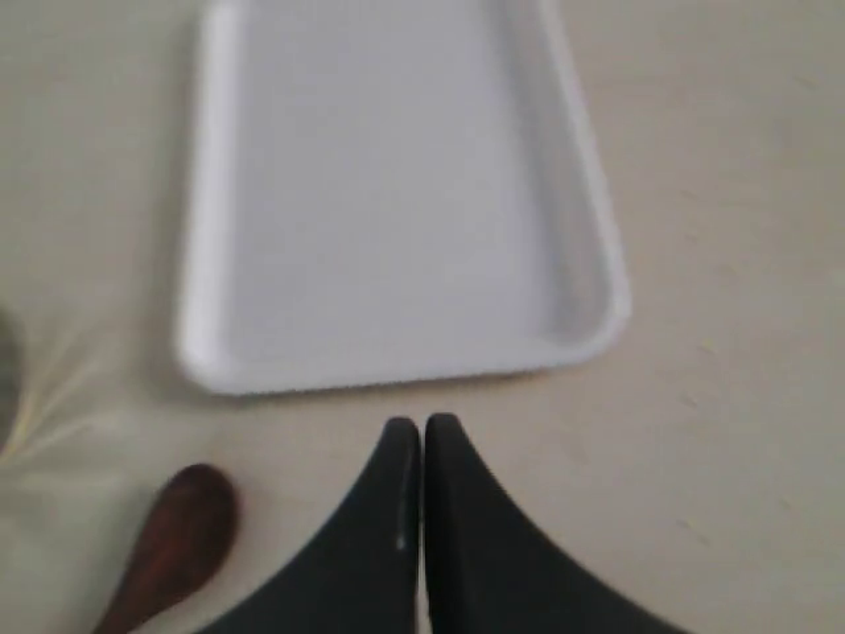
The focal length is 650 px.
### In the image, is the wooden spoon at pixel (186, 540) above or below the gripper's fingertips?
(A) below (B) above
(A)

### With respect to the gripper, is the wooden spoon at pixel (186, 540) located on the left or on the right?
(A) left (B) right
(A)

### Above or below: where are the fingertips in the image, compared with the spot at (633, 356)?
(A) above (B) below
(B)

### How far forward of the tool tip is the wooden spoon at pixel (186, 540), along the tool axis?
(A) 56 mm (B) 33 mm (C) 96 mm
(C)

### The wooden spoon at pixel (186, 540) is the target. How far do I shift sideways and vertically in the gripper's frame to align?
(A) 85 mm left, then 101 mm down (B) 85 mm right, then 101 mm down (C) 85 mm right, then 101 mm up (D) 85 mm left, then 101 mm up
(A)

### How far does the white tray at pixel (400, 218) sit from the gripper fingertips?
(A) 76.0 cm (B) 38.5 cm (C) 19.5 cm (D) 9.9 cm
(C)

